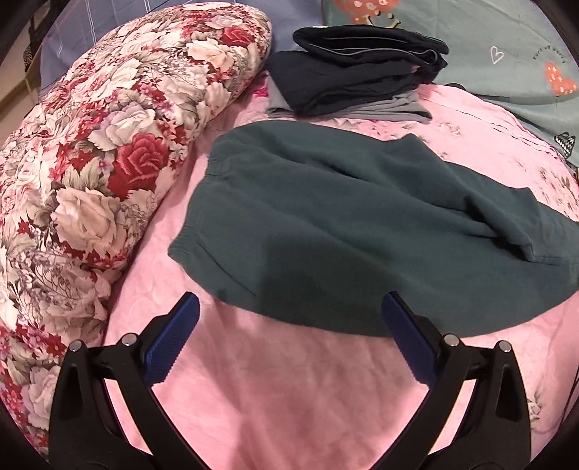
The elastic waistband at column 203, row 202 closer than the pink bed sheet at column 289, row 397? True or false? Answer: False
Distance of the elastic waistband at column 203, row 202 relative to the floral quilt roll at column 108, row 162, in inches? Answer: Approximately 3.8 inches
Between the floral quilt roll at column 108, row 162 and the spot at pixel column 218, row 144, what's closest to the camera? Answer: The floral quilt roll at column 108, row 162
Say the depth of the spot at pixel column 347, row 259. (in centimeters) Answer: Approximately 15.0 centimeters
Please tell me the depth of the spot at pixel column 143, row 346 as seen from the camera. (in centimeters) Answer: Approximately 6.3 centimeters
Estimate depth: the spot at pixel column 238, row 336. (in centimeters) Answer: Approximately 13.7 centimeters
